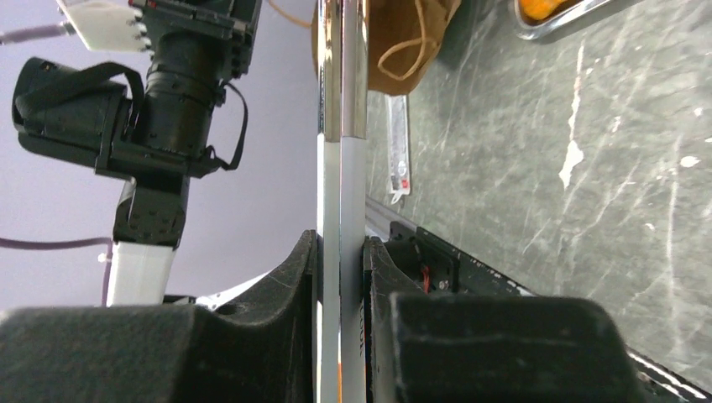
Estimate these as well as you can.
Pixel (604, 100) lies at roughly 26 cm from the camera.
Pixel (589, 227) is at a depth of 28 cm.
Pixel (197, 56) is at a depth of 31 cm.
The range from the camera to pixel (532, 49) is 32 cm.
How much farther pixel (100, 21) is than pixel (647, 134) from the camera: 6 cm.
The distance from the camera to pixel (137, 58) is 62 cm.
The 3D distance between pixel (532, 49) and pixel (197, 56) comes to 29 cm.
